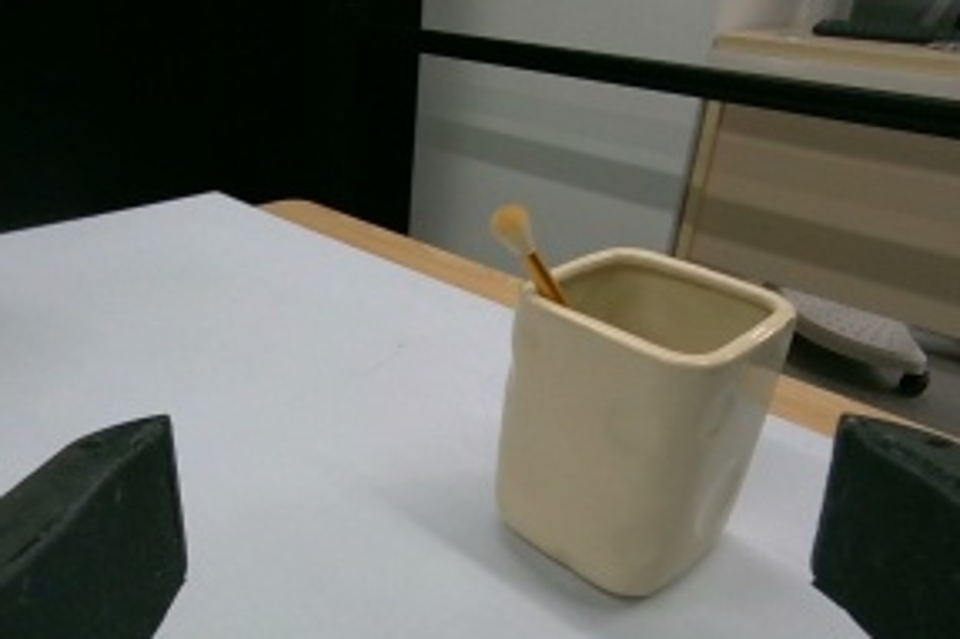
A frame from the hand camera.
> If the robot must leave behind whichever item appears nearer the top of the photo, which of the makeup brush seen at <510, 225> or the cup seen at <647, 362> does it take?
the cup
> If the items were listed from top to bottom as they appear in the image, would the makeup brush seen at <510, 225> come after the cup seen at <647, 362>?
no
